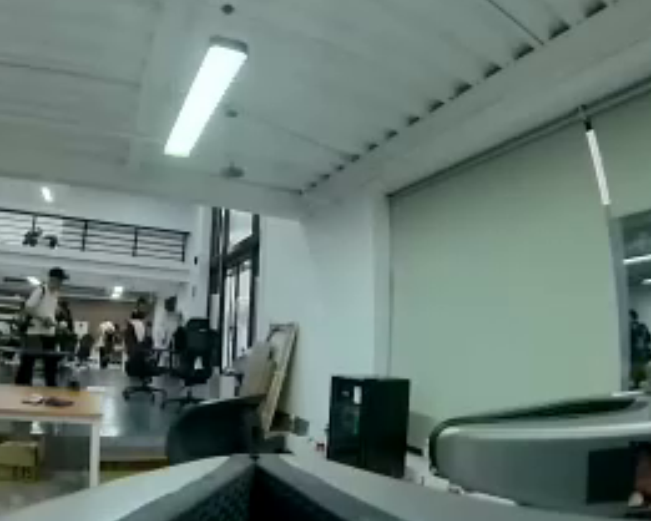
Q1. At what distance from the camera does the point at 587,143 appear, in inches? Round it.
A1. About 85 in

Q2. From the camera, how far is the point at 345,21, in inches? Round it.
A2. About 74 in

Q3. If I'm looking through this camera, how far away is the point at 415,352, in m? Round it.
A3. About 3.12 m

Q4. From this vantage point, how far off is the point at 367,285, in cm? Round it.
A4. About 341 cm

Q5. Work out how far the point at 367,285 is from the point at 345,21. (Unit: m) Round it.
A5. About 2.17 m

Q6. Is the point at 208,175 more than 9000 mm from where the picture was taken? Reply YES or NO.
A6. NO

